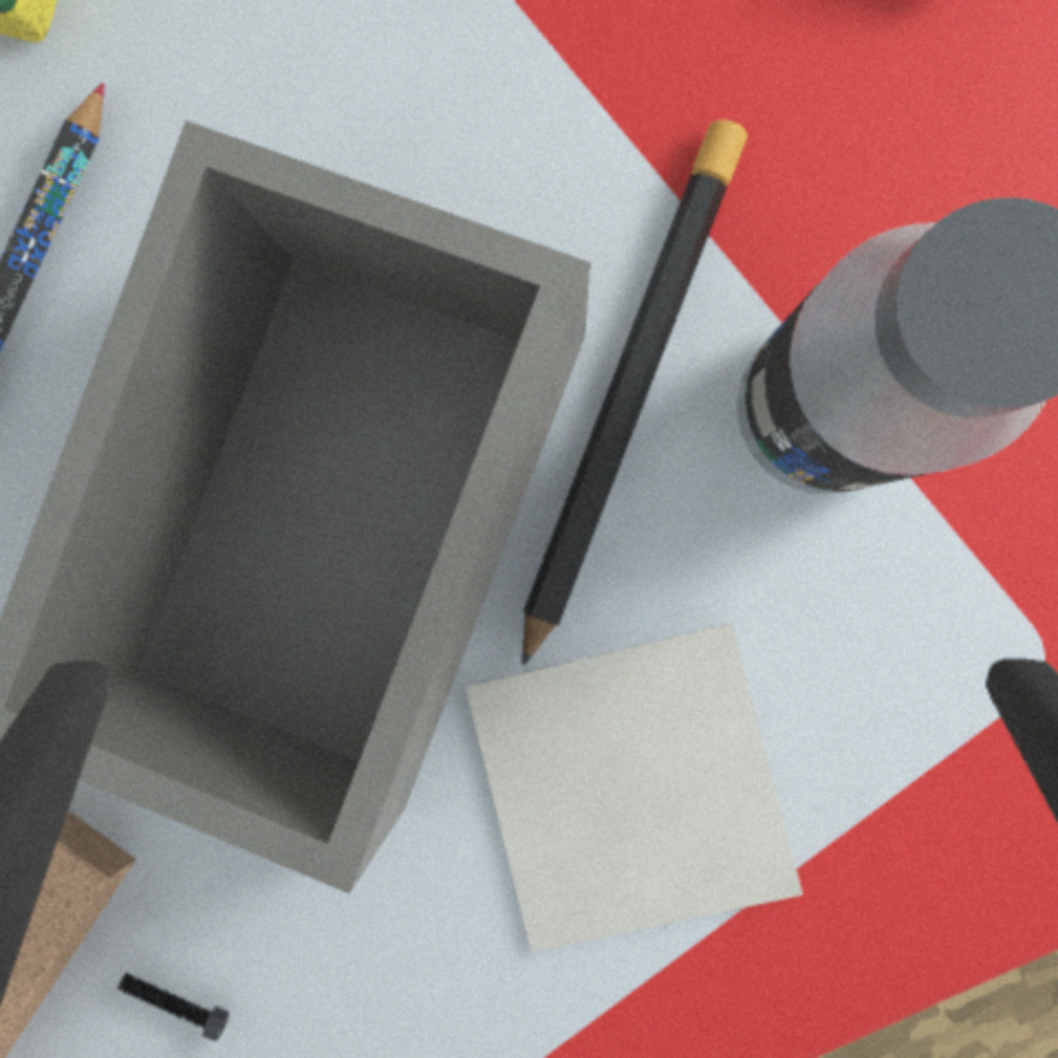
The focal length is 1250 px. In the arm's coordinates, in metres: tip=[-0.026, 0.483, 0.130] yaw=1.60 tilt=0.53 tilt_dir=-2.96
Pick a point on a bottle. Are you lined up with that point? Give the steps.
Bottle: pixel (929, 347)
Where the gripper would land: (558, 612)
Gap right in the image ≈ 0.054 m
Gap up in the image ≈ 0.043 m
Image right, in the arm's axes = (cos(yaw), sin(yaw)) = (cos(1.60), sin(1.60)) = (-0.029, 1.000)
Image up, in the arm's axes = (-sin(yaw), cos(yaw)) = (-1.000, -0.029)
Move = gap right · image right + gap up · image up = 0.054 · (-0.029, 1.000) + 0.043 · (-1.000, -0.029) = (-0.045, 0.053) m
New position = tip + move = (-0.026, 0.483) + (-0.045, 0.053) = (-0.071, 0.536) m
Distance to move = √((-0.045)² + 0.053²) = 0.070 m
Lined up (within 0.02 m)? 0.070 ≥ 0.02, so no
